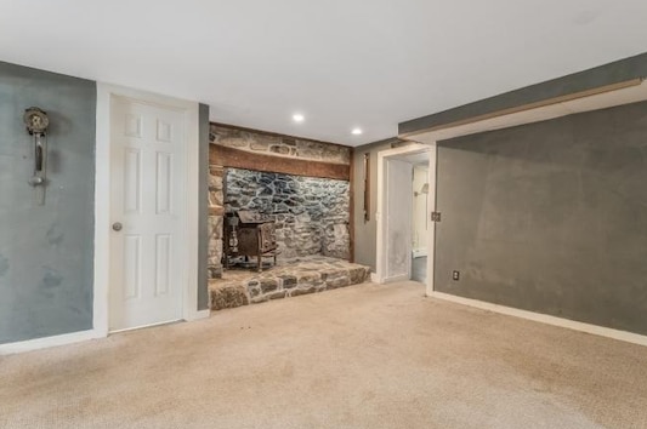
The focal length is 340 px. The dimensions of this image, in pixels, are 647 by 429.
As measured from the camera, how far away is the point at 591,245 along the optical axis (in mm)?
3035

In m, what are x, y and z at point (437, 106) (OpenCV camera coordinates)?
(1.15, -1.10, 3.44)

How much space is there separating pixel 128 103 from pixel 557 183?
4.07m

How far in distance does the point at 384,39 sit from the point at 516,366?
2.39 meters

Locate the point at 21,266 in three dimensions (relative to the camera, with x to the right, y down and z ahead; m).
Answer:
(-2.27, 0.39, 2.62)

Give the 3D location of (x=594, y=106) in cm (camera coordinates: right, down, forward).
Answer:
(231, -93, 288)

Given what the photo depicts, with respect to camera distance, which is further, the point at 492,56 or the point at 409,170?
the point at 409,170

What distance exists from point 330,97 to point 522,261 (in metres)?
2.55

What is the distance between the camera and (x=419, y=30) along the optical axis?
2046 millimetres

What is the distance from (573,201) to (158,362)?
12.3 ft

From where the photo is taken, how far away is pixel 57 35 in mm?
2188

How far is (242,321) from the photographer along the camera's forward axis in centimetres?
333

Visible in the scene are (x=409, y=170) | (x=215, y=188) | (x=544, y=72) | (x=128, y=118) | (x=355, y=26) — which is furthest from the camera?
(x=409, y=170)

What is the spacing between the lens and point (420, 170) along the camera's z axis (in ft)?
25.0

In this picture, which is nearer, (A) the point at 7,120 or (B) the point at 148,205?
(A) the point at 7,120

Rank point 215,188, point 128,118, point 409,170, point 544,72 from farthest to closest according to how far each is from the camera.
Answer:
point 409,170 → point 215,188 → point 128,118 → point 544,72

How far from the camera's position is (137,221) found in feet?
10.4

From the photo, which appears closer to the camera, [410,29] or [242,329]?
[410,29]

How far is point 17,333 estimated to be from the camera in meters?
2.61

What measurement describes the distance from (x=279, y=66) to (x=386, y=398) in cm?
235

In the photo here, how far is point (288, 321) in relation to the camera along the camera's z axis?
3316mm

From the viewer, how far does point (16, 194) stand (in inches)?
103

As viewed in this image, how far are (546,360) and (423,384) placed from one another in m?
1.08
